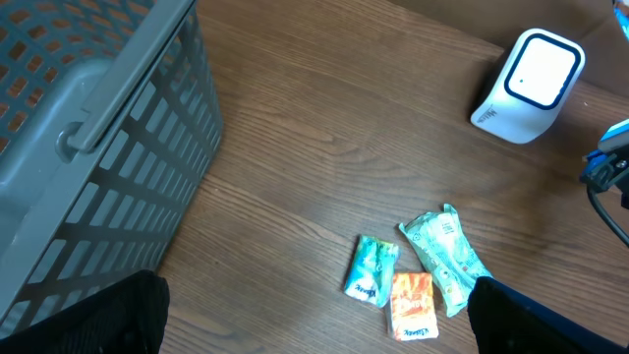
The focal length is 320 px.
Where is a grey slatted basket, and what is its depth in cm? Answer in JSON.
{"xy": [112, 122], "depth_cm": 16.2}
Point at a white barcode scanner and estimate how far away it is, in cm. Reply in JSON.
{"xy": [532, 80], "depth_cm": 40.9}
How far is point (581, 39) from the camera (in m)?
0.444
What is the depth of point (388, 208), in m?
0.434
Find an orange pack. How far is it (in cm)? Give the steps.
Position in the image: (414, 318)
Edges: (390, 308), (433, 303)
Span in pixels = sqrt((433 - 390)**2 + (308 - 303)**2) = 43 px
True span ~ 5.1 cm
Depth = focal length * true span / span in pixels = 320 * 5.1 / 43 = 38.0 cm
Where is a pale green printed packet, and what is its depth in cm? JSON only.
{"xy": [433, 232], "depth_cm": 40.5}
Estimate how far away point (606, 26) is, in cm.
41.5
